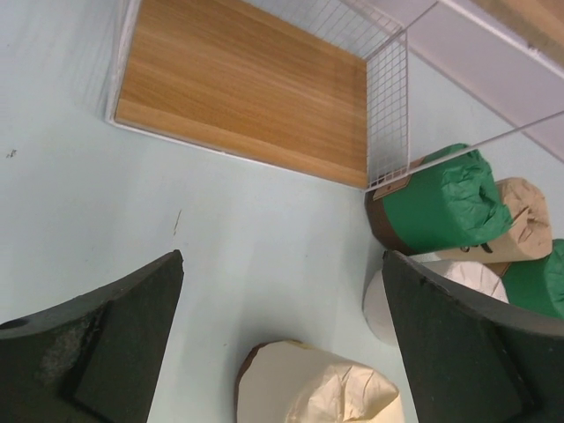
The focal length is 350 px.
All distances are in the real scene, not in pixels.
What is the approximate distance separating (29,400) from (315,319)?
1.082 ft

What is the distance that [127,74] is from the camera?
31.7 centimetres

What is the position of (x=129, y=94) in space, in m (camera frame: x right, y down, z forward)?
(-0.143, -0.110, 0.315)

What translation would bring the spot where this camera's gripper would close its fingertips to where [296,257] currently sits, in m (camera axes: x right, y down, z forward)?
(0.014, 0.030, 0.228)

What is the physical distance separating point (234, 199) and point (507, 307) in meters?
0.295

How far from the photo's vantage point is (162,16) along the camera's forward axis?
0.345 metres

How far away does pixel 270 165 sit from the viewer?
384 millimetres

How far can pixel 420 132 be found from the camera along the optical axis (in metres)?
0.528

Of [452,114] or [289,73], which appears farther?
[452,114]

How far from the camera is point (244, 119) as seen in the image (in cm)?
36.7

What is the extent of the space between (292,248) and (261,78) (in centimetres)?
19.4

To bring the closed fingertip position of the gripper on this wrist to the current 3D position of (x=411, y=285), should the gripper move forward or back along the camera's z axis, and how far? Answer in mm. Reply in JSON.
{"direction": "back", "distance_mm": 35}

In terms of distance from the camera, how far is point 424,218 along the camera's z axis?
37.0 cm

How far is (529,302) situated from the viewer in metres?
0.434

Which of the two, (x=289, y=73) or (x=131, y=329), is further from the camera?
(x=289, y=73)

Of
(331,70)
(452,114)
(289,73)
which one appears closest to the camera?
(289,73)

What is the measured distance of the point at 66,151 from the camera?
291 millimetres

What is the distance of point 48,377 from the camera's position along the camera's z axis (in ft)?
0.214

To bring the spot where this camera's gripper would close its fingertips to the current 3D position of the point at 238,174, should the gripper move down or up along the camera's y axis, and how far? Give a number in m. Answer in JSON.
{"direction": "up", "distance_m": 0.060}

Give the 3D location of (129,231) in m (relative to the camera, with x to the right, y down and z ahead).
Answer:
(-0.137, 0.015, 0.302)

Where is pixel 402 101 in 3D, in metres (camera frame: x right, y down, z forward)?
(0.178, -0.171, 0.522)

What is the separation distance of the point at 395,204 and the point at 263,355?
0.221 meters

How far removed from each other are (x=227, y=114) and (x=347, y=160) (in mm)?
157

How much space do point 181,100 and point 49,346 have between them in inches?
12.19

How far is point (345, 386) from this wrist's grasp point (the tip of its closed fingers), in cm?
14.7

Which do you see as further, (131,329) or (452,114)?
(452,114)

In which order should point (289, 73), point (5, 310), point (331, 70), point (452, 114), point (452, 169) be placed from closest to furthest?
point (5, 310), point (452, 169), point (289, 73), point (331, 70), point (452, 114)
